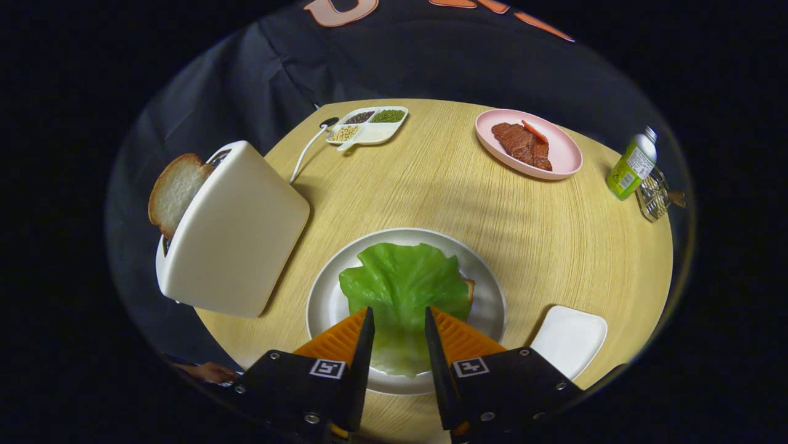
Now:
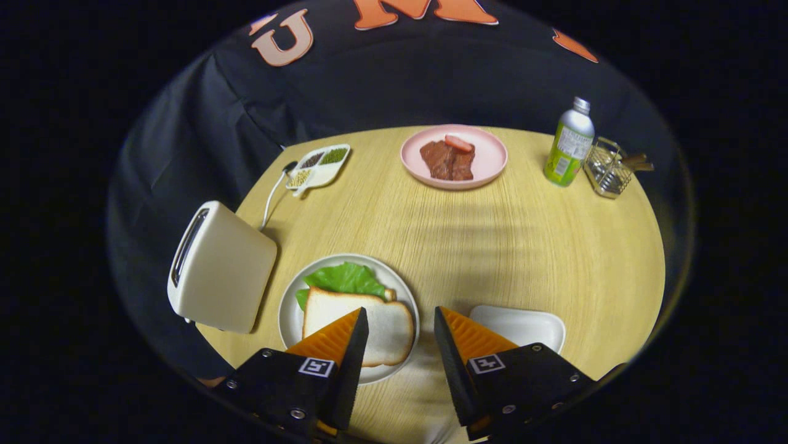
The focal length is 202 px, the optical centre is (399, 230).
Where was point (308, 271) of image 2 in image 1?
[361, 244]
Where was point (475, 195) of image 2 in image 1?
[552, 188]
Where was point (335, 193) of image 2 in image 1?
[391, 154]
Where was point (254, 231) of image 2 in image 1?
[284, 183]
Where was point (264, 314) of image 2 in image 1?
[281, 293]
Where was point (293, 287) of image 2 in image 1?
[336, 263]
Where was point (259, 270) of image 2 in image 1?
[283, 236]
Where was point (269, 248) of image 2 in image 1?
[300, 208]
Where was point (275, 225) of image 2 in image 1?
[308, 182]
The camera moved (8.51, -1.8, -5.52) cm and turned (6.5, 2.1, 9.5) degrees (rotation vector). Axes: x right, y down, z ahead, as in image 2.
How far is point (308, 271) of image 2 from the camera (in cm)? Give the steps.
Match in image 1: (361, 244)
Lens distortion: too large to triangulate
Estimated depth ≈ 26.5 cm
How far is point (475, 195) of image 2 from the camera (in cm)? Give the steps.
Match in image 1: (552, 188)
Lens distortion: too large to triangulate
Estimated depth ≈ 30.3 cm
